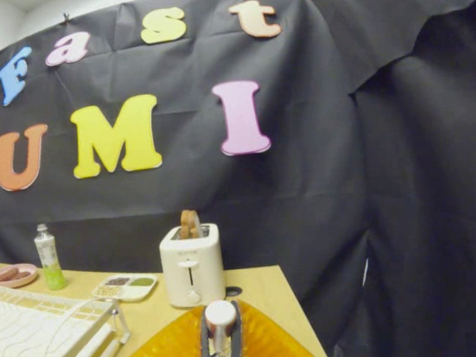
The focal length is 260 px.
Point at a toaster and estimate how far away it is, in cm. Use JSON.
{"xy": [191, 256], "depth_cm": 48.3}
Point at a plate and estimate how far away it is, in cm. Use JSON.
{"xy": [22, 267], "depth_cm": 68.7}
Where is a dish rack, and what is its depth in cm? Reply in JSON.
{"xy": [36, 335], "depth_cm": 31.0}
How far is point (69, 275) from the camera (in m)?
0.71
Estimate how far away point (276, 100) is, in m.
0.79
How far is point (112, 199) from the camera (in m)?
0.81
